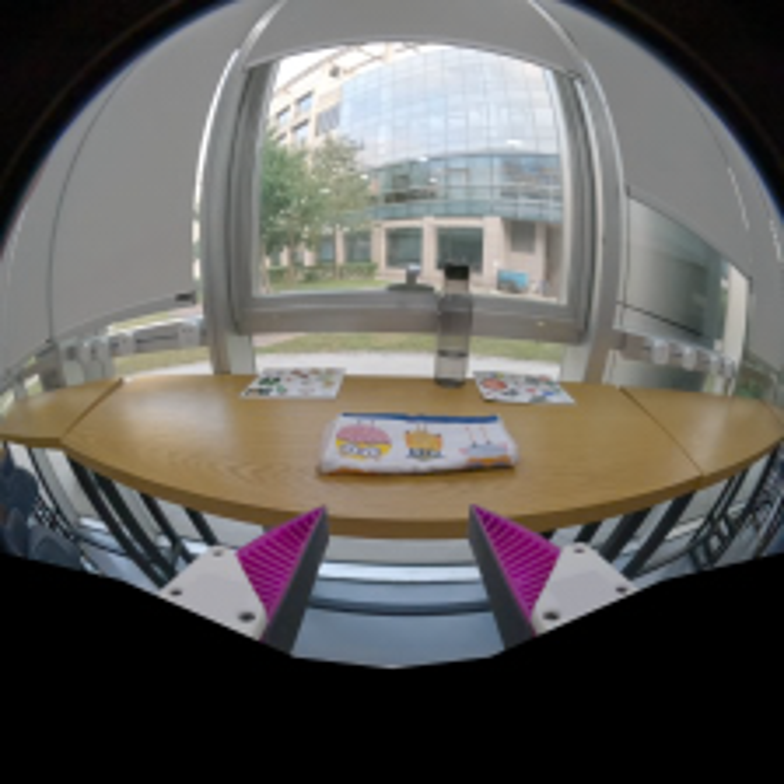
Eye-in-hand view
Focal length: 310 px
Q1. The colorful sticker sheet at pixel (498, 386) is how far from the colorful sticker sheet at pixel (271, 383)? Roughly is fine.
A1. About 50 centimeters.

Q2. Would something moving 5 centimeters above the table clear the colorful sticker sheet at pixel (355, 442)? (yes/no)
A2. yes

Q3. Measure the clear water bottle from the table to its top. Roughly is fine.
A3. I'd say 23 centimeters.

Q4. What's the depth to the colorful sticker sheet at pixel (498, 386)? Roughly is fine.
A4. 63 centimeters.

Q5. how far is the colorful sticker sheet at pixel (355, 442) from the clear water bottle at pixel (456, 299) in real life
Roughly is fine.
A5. Somewhere around 33 centimeters.

